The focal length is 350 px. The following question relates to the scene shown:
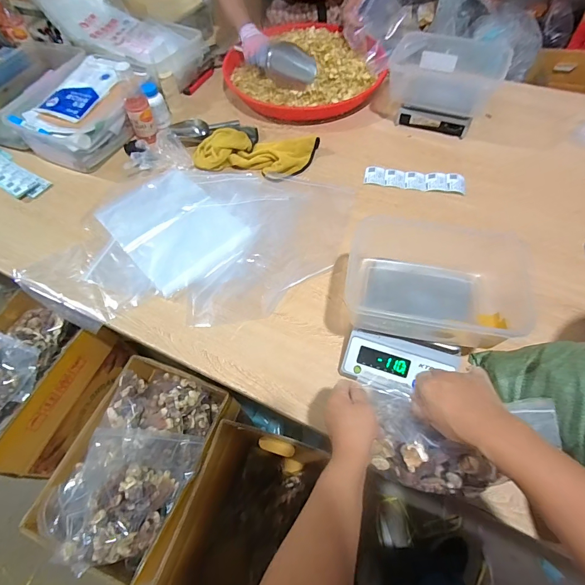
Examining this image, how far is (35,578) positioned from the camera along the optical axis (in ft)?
3.68

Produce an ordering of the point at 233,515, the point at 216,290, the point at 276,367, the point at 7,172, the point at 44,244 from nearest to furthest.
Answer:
the point at 276,367, the point at 216,290, the point at 44,244, the point at 7,172, the point at 233,515

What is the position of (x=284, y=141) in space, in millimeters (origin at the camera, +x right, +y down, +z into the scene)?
(-22, -416, 967)

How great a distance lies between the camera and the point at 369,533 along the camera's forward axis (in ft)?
3.77

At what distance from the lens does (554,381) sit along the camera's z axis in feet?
1.66

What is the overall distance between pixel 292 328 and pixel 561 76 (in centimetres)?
195.1

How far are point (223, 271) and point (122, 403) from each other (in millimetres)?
383

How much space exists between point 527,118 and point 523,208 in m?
0.44

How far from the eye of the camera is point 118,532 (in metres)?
0.68

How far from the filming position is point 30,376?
0.95 metres

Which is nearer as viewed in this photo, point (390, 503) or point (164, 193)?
point (164, 193)

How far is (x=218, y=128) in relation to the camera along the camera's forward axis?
3.291 feet

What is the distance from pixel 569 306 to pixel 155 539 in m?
0.97

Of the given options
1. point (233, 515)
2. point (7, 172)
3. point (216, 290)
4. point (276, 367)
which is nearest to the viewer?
point (276, 367)

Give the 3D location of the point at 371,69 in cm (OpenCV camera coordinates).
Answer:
(25.6, -71.9, 113.2)

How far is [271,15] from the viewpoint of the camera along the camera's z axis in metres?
1.28

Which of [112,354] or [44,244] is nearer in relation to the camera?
[44,244]

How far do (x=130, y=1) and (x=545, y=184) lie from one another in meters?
1.47

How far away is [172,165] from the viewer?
961 mm

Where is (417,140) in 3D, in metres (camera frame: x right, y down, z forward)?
(0.354, -0.431, 0.992)

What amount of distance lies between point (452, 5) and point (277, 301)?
2383 millimetres

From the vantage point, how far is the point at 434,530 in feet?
3.77

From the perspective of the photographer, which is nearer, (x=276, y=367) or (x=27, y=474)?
(x=276, y=367)
